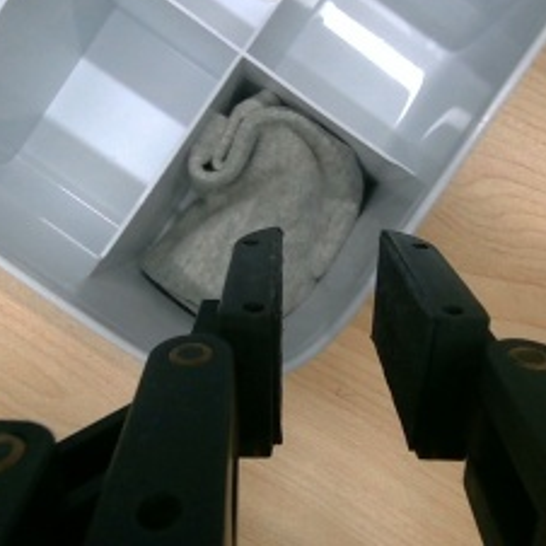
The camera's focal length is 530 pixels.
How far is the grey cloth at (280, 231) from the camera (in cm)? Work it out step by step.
Physical span ≈ 5.4 cm
Edge pixels: (189, 175), (330, 263)
Apparent span = √((330 − 189)² + (263 − 175)²) = 166 px
Depth = focal length × physical span ÷ apparent span = 530 × 5.4 ÷ 166 = 17.2 cm
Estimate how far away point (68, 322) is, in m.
0.204
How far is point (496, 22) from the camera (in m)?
0.181
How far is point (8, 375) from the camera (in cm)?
20.5
